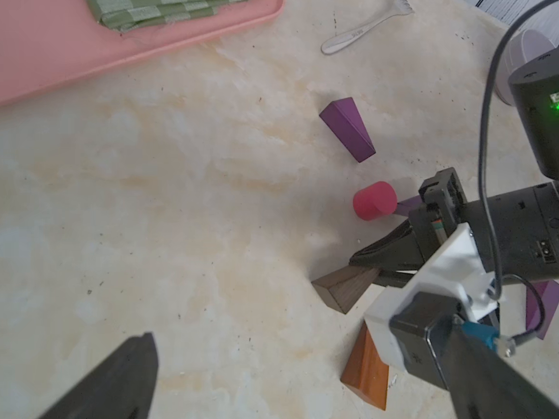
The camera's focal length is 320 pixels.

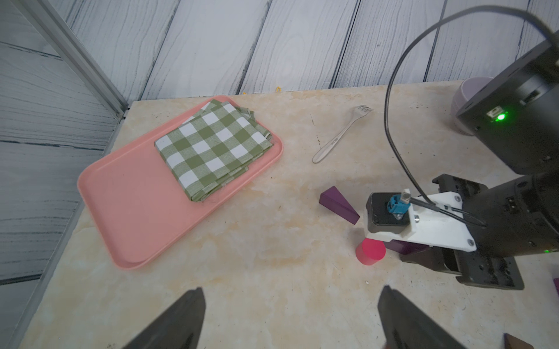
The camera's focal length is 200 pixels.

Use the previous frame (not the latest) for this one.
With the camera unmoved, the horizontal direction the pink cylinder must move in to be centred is left.
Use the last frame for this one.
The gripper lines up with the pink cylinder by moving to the right.
